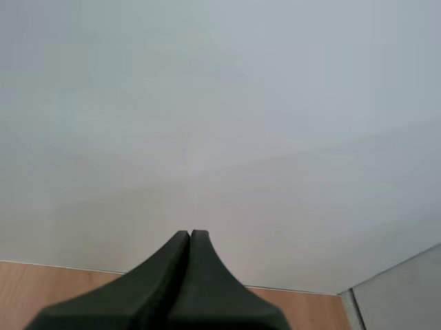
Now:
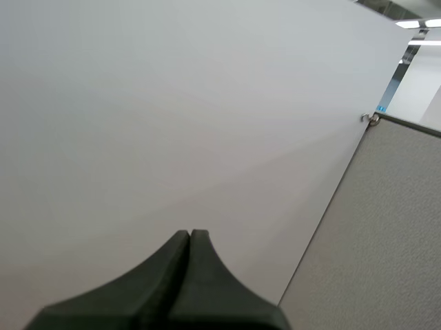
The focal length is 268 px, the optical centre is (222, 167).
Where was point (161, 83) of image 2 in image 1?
out of view
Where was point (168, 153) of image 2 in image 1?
[372, 48]
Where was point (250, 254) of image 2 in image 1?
[389, 225]
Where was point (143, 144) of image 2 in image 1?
[332, 14]
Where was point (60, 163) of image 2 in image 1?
[138, 39]
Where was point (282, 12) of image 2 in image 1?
out of view
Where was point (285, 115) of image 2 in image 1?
out of view
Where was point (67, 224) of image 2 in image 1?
[140, 156]
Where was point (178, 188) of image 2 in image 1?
[347, 123]
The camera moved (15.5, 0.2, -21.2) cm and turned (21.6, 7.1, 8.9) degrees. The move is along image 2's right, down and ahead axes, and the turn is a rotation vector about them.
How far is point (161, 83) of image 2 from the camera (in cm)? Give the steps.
Match in image 1: out of view, so can't triangulate
Depth ≈ 37.3 cm
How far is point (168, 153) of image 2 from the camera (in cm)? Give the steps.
Match in image 1: (372, 48)
Lens distortion: small
Without the rotation = (372, 48) rotated by (-21.6, -7.1, -8.9) degrees = (310, 143)
Disparity in x = 310 - 168 = 142 px
Pixels from centre = 310 - 222 = 88 px
Depth = (focal length × move right - pixels from centre × move ahead) / disparity = (268 × 15.5 - 88 × (-21.2)) / 142 = (4154 - (-1865.6)) / 142 = 6019.6 / 142 = 42.4 cm
